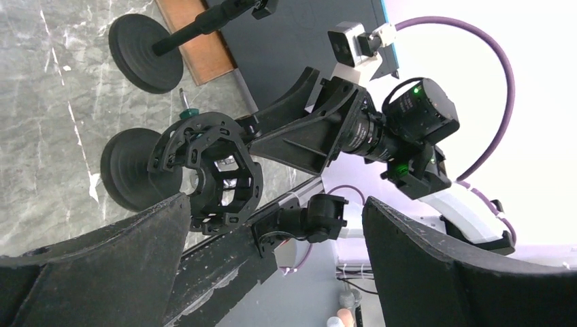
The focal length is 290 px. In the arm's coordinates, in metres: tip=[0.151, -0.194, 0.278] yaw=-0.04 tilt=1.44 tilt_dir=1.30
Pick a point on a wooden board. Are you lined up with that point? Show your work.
Wooden board: pixel (209, 61)
Where the gripper would land if lowered straight down: (29, 239)
Gap right in the picture ≈ 0.153 m
Gap up in the picture ≈ 0.332 m
Picture right, in the arm's axes = (cos(yaw), sin(yaw)) = (cos(-0.04), sin(-0.04)) = (0.999, -0.040)
Picture up, in the arm's axes = (-sin(yaw), cos(yaw)) = (0.040, 0.999)
Move = gap right * picture right + gap up * picture up = 0.153 * (0.999, -0.040) + 0.332 * (0.040, 0.999) = (0.166, 0.326) m
Goal = tip + move = (0.151, -0.194) + (0.166, 0.326) = (0.317, 0.132) m
Distance to move = sqrt(0.166^2 + 0.326^2) = 0.366 m
Lined up (within 0.02 m)? 0.366 >= 0.02, so no
